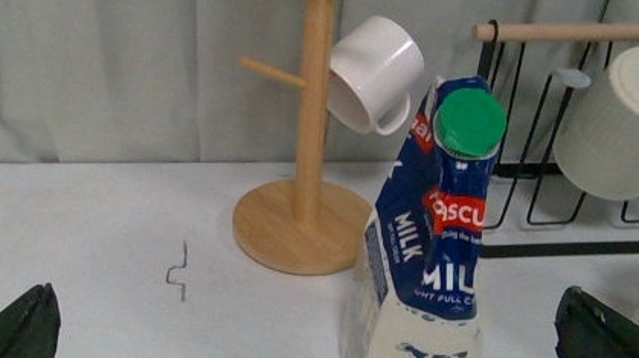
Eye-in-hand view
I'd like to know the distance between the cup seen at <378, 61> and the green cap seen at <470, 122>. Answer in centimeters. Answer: 19.0cm
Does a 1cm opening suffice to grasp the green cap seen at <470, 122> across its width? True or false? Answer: False
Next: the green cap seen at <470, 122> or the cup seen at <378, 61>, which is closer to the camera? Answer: The green cap
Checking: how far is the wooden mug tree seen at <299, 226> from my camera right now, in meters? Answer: 0.512m
